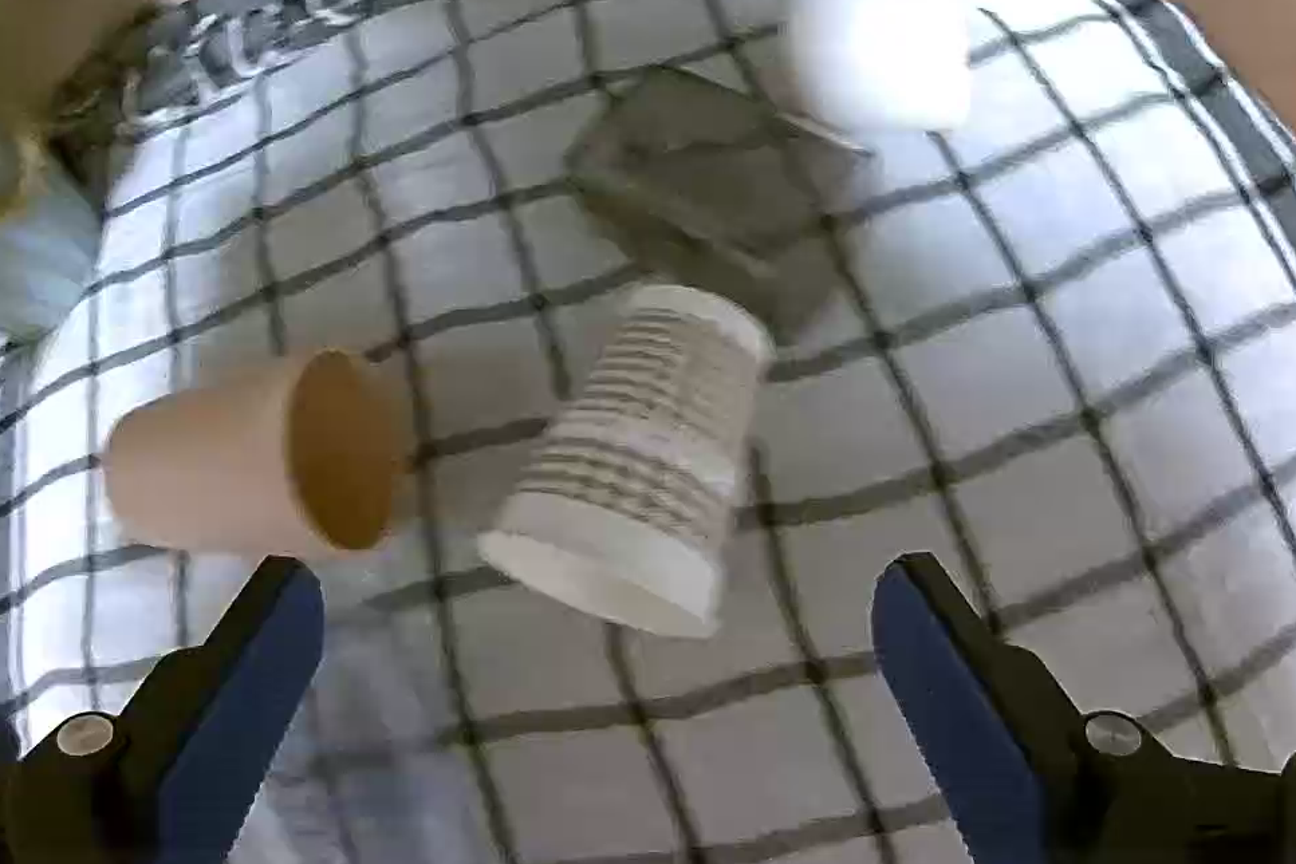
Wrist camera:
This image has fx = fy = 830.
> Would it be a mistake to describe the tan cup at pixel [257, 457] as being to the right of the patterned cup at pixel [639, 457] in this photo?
Yes.
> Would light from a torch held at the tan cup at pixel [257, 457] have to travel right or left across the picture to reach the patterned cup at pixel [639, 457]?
Right.
